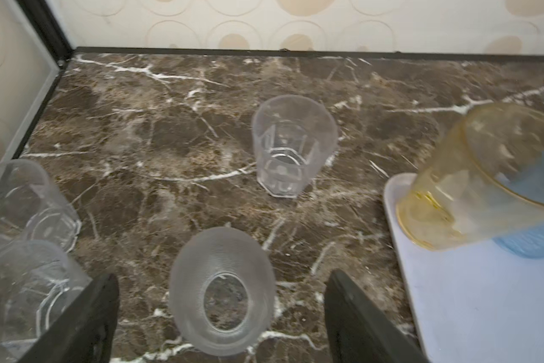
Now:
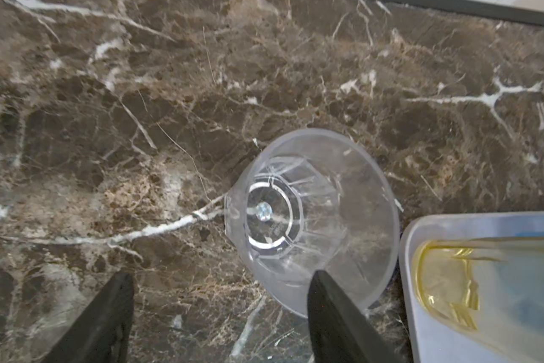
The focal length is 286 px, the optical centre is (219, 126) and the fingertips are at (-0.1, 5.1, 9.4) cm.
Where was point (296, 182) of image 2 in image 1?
[303, 154]
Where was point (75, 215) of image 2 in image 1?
[174, 167]
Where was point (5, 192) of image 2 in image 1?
[142, 155]
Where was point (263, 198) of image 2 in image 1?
[281, 162]
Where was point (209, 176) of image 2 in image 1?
[248, 151]
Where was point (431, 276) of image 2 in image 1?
[412, 217]
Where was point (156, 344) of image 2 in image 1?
[215, 235]
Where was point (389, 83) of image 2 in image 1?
[371, 102]
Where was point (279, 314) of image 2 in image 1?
[294, 230]
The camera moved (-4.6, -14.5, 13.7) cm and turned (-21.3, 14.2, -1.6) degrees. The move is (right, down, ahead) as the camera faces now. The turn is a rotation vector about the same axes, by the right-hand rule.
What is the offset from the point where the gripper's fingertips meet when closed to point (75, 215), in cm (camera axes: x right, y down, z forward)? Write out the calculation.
Match in image 1: (174, 167)
Lens distortion: small
With the camera's turn undone = (174, 167) rotated by (21.3, -14.2, 1.6) degrees = (95, 55)
Disparity in y = 55 - 215 = -160 px
Pixels from centre = 55 - 126 = -71 px
Depth = (focal length * move down - pixels from centre * move ahead) / disparity = (286 * (-14.5) - (-71) * 13.7) / (-160) = (-4147 - (-972.7)) / (-160) = -3174.3 / (-160) = 19.8 cm
Right of the camera: about -9.9 cm
Down from the camera: about 5.8 cm
Offset = (right, down, depth) - fingertips = (-9.9, 5.8, 19.8) - (-0.1, 5.1, 9.4) = (-9.8, 0.7, 10.4) cm
Between the fingers? no
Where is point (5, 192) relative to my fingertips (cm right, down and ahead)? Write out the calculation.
Match in image 1: (142, 155)
Lens distortion: small
With the camera's turn undone = (142, 155) rotated by (21.3, -14.2, 1.6) degrees = (54, 40)
Disparity in y = 40 - 192 = -152 px
Pixels from centre = 40 - 126 = -86 px
Depth = (focal length * move down - pixels from centre * move ahead) / disparity = (286 * (-14.5) - (-86) * 13.7) / (-152) = (-4147 - (-1178.2)) / (-152) = -2968.8 / (-152) = 19.5 cm
Right of the camera: about -14.6 cm
Down from the camera: about 4.2 cm
Offset = (right, down, depth) - fingertips = (-14.6, 4.2, 19.5) - (-0.1, 5.1, 9.4) = (-14.5, -0.9, 10.1) cm
Between the fingers? no
